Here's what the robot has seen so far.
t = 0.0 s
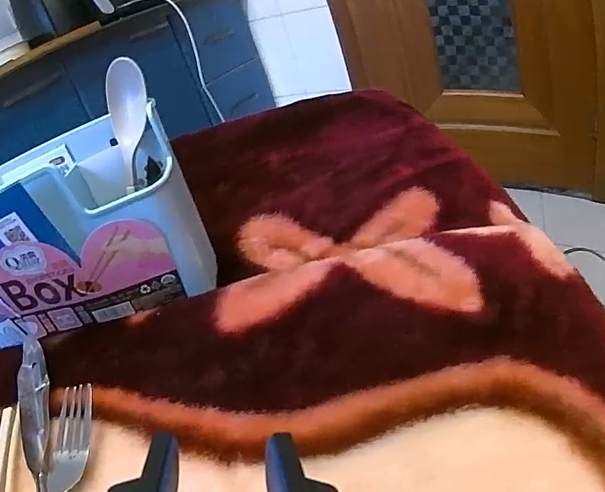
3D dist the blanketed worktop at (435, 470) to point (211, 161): 360 mm
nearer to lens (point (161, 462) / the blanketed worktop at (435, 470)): point (161, 462)
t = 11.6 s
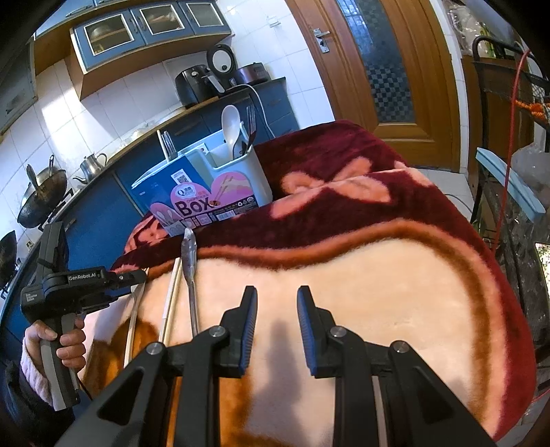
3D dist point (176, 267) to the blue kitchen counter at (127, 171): 605 mm
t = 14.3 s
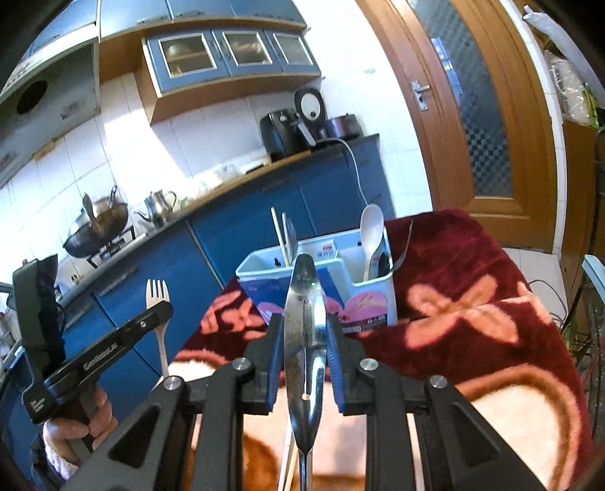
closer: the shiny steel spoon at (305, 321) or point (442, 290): the shiny steel spoon at (305, 321)
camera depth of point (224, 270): 750 mm
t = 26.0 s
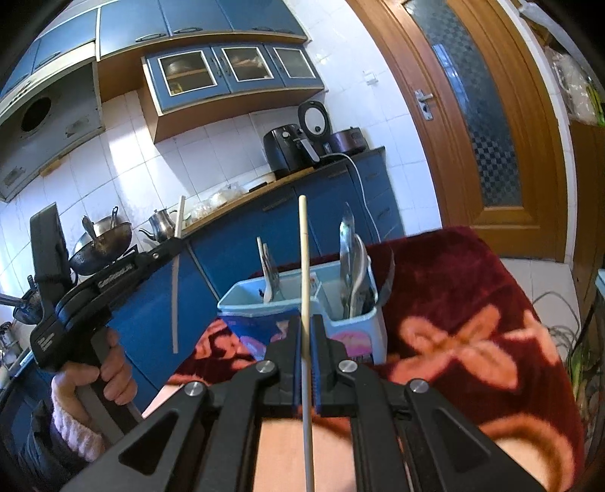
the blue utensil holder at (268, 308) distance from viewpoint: 229 mm
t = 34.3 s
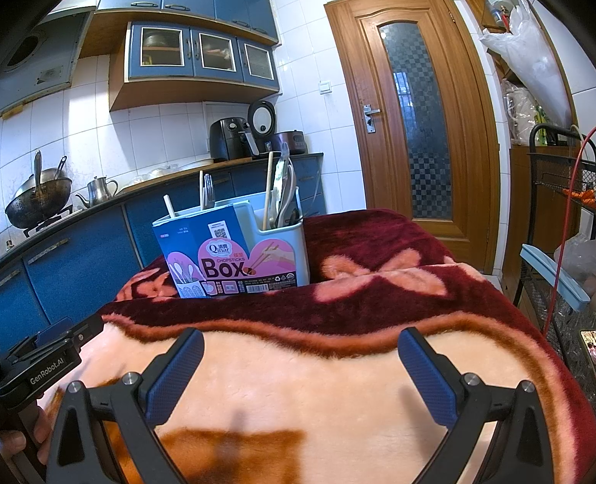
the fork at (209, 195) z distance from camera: 287 mm
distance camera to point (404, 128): 1140 mm
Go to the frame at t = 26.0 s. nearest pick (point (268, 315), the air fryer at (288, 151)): point (268, 315)
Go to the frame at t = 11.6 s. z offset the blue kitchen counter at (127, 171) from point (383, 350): 518 mm
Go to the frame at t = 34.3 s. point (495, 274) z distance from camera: 1079 mm
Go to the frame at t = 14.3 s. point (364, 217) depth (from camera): 263 mm
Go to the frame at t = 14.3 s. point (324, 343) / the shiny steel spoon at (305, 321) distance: 16 mm
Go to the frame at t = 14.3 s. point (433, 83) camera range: 809 mm
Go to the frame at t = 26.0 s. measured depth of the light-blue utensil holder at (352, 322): 219 mm
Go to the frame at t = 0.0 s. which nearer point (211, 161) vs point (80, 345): point (80, 345)
